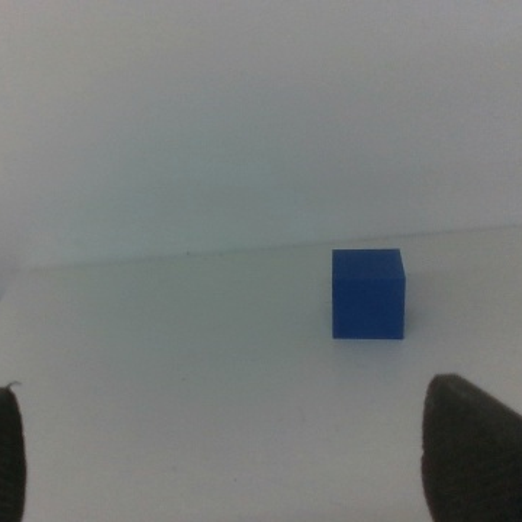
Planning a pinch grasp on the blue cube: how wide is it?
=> 50 mm wide.
